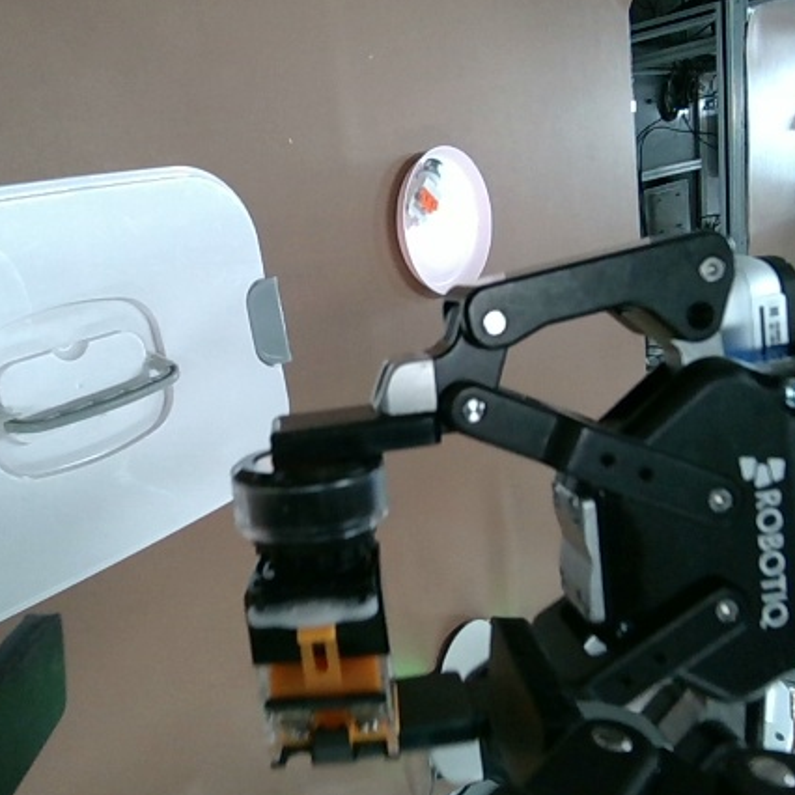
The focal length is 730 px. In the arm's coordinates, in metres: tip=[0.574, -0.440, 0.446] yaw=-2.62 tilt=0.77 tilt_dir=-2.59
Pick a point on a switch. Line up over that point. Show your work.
Switch: pixel (316, 629)
Where the gripper would land: (275, 656)
Error right in the picture ≈ -0.004 m
Error up in the picture ≈ 0.013 m
Picture right, in the arm's axes = (cos(yaw), sin(yaw)) = (cos(-2.62), sin(-2.62)) = (-0.867, -0.498)
Picture up, in the arm's axes = (-sin(yaw), cos(yaw)) = (0.498, -0.867)
Move = error right × picture right + error up × picture up = -0.004 × (-0.867, -0.498) + 0.013 × (0.498, -0.867) = (0.010, -0.009) m
New position = tip + move = (0.574, -0.440) + (0.010, -0.009) = (0.584, -0.449) m
Length of the move = √(0.010² + (-0.009)²) = 0.013 m
Lined up to begin with (within 0.02 m)? 0.013 < 0.02, so yes
